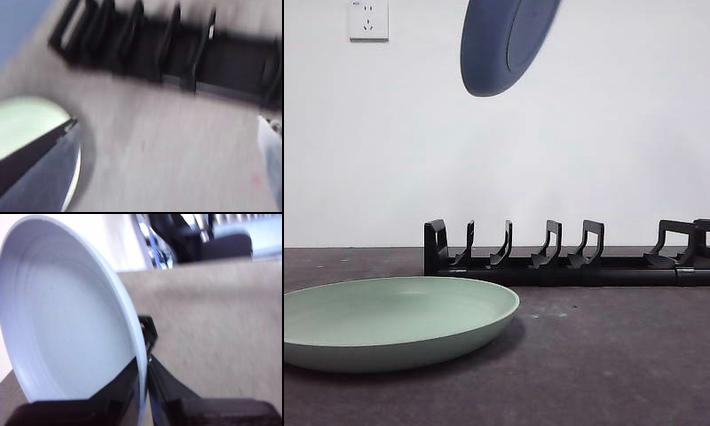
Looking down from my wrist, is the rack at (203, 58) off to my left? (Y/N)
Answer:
N.
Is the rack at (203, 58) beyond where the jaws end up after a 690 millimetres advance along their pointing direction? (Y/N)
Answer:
N.
